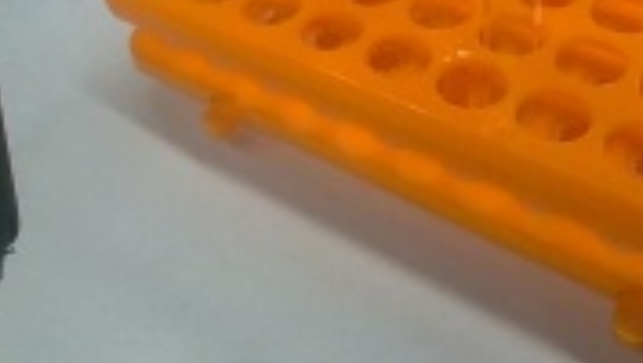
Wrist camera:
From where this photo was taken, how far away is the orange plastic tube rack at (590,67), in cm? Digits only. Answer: 20.3
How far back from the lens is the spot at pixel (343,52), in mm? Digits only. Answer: 212
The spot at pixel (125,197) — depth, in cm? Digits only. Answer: 25.5
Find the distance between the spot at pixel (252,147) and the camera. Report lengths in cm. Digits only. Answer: 26.2
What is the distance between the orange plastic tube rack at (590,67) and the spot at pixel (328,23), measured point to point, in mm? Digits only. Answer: 74
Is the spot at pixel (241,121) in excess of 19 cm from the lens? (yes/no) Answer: yes
